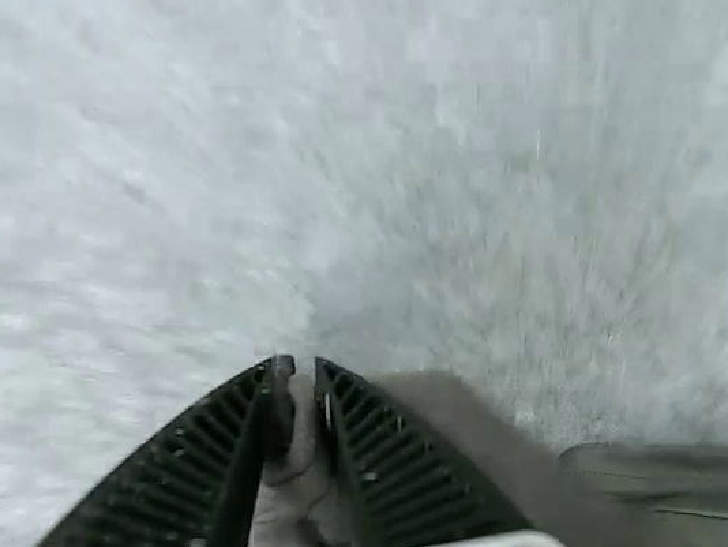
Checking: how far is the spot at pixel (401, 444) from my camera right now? 10.6 centimetres
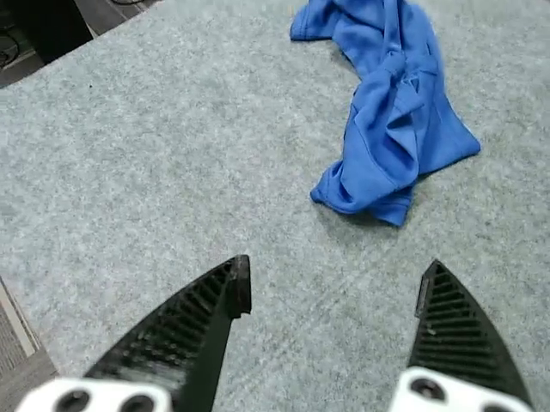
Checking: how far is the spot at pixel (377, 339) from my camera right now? 28.4 centimetres
